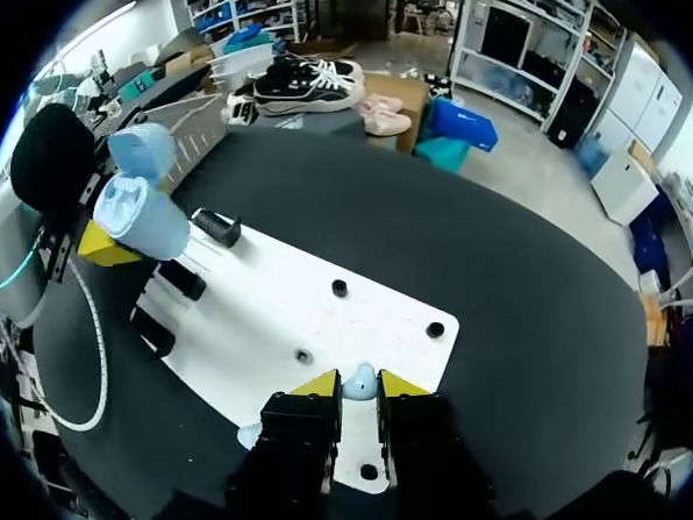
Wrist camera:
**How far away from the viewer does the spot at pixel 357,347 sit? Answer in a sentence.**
Along the camera's viewing axis, the spot at pixel 357,347 is 17 cm out.

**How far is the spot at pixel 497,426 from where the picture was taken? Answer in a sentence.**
The distance between the lens and the spot at pixel 497,426 is 14 cm.

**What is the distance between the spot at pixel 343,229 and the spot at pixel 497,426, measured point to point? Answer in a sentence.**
Measured point to point, the spot at pixel 343,229 and the spot at pixel 497,426 are 23 cm apart.

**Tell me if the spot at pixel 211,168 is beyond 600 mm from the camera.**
No

